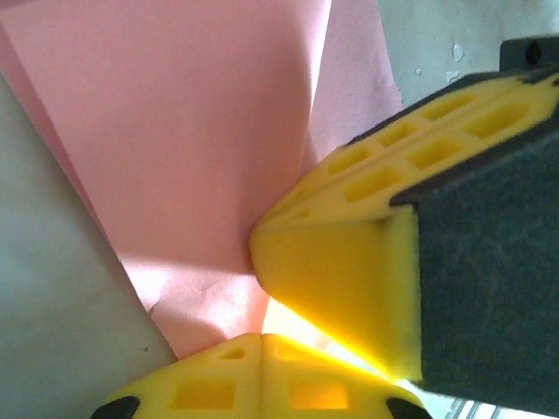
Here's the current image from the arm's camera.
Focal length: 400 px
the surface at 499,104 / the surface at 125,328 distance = 8.0 cm
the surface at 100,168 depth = 6.7 cm
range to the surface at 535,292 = 6.3 cm
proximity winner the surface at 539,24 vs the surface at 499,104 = the surface at 499,104
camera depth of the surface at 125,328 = 7.3 cm
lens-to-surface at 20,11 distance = 5.6 cm
